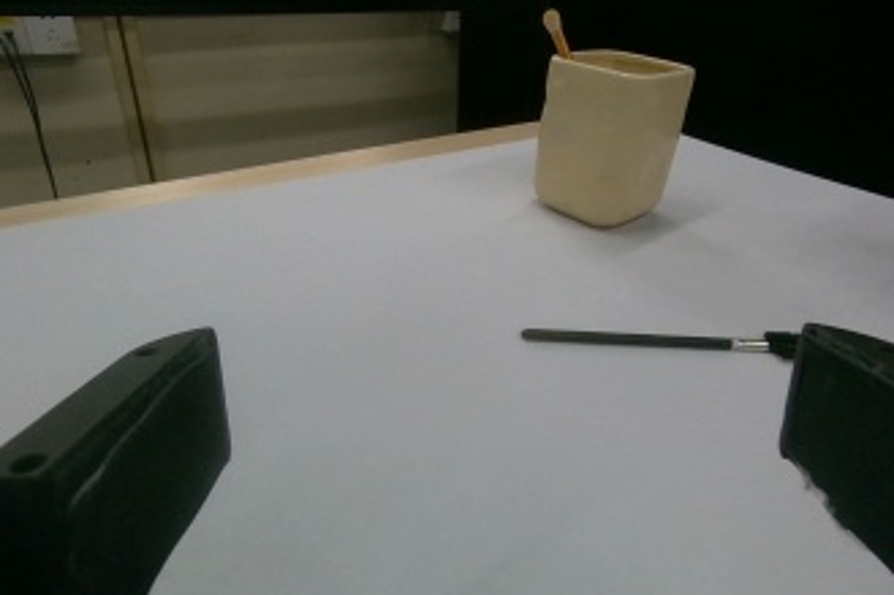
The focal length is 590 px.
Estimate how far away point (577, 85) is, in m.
0.397
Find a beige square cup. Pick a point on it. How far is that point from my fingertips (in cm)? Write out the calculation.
Where the fingertips would meet: pixel (500, 344), depth: about 11.2 cm
Beige square cup: pixel (615, 91), depth: about 38.2 cm
Forward = object depth - fingertip depth = 38.2 - 11.2 = 27.0 cm
Right of the fingertips: about 10.1 cm
Down from the fingertips: about -14.9 cm
Straight-line distance = sqrt(forward^2 + right^2 + down^2) = sqrt(27.0^2 + 10.1^2 + (-14.9)^2) = 32.5 cm
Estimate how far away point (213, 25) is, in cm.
136.2
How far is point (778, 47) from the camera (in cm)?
80.9
